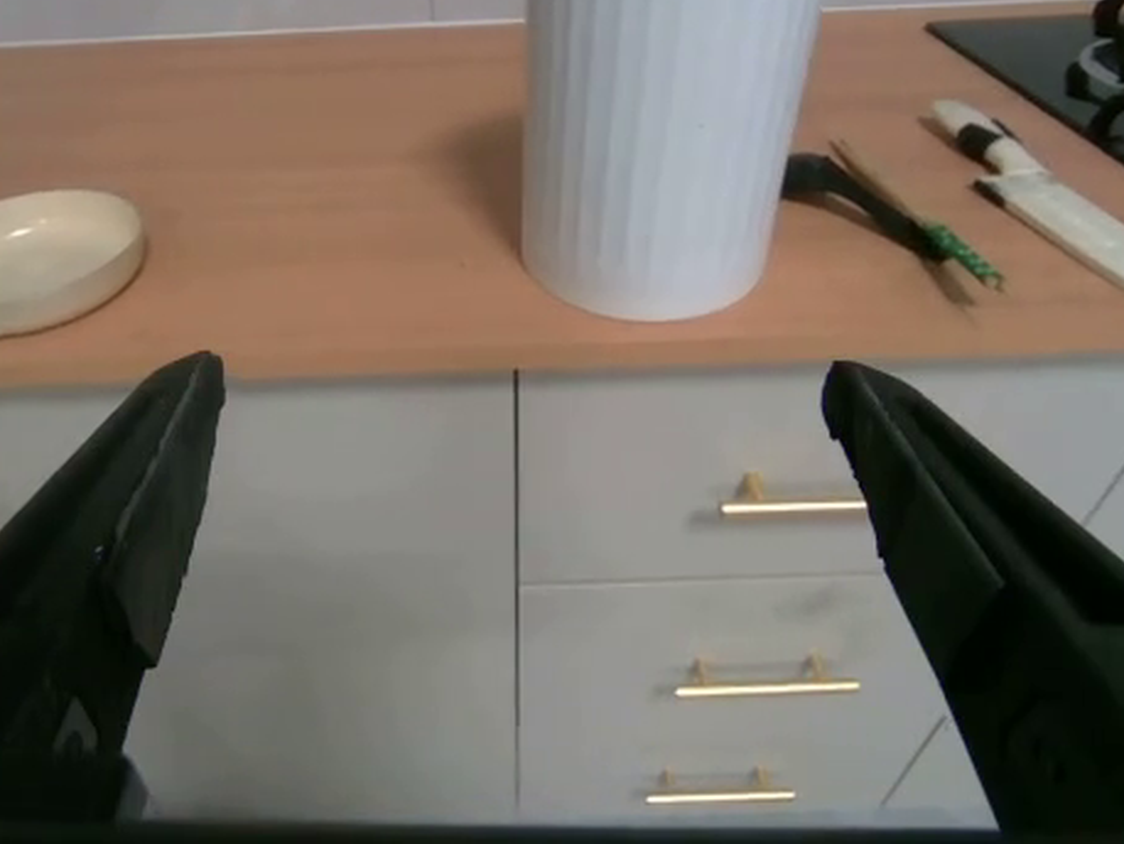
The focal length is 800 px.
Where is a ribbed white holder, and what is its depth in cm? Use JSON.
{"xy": [671, 118], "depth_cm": 35.0}
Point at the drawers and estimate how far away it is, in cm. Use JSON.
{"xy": [769, 599], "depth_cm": 57.8}
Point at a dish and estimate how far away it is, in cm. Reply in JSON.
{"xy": [20, 256], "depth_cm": 46.7}
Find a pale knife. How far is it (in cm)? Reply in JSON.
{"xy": [1063, 199], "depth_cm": 46.8}
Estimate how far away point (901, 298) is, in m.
0.423
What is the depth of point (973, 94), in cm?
61.9
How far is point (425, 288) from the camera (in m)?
0.446
